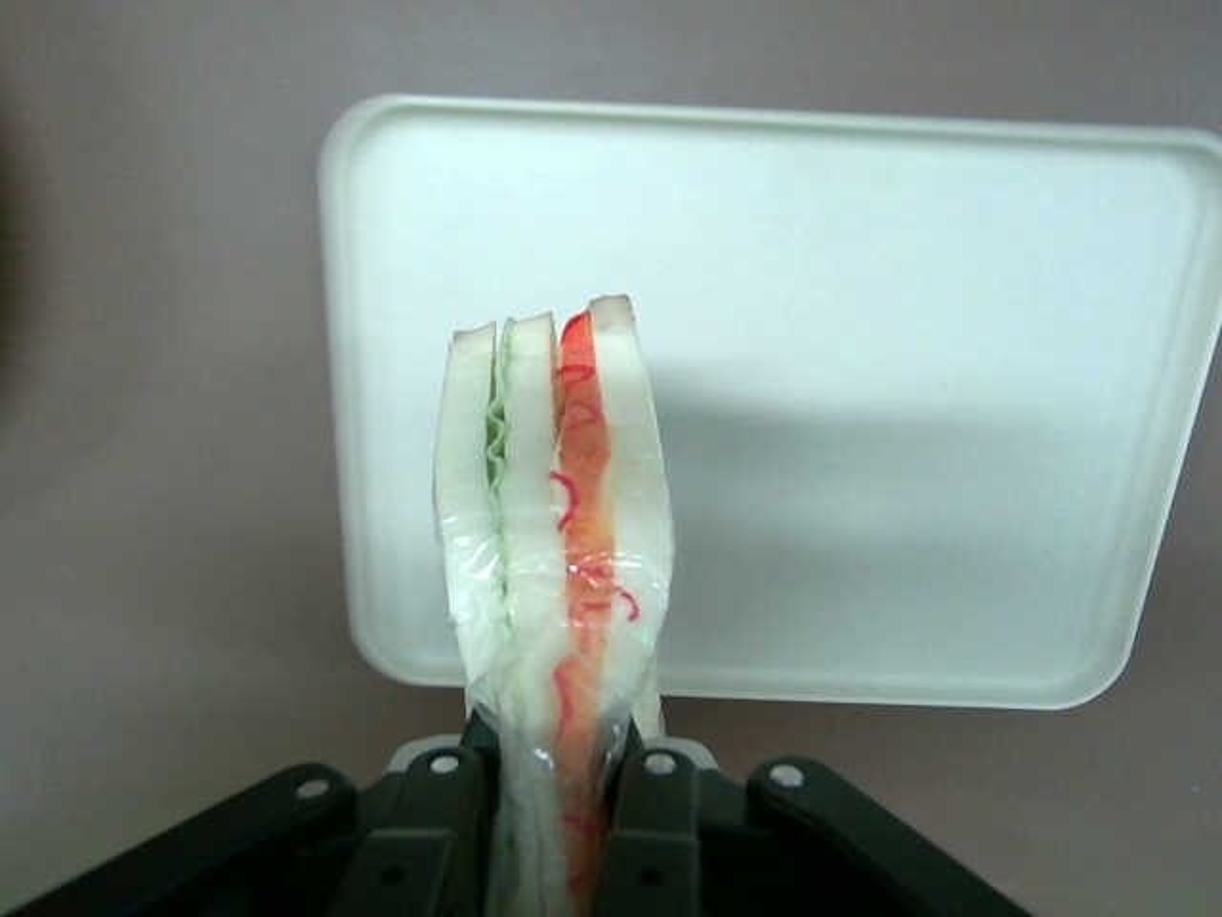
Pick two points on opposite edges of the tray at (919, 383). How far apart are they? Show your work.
Physical size ≈ 27.1 cm
Edge pixels: (751, 697), (776, 113)
Size in pixels = √((776 - 751)² + (697 - 113)²) = 585 px
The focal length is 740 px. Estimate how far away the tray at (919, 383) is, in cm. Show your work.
Depth = focal length · physical size / size in pixels = 740 · 27.1 / 585 = 34.3 cm
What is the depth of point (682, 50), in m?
0.296
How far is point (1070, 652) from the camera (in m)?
0.368
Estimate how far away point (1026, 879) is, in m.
0.409
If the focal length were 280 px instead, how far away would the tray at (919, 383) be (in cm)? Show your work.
Depth = focal length · physical size / size in pixels = 280 · 27.1 / 585 = 13.0 cm
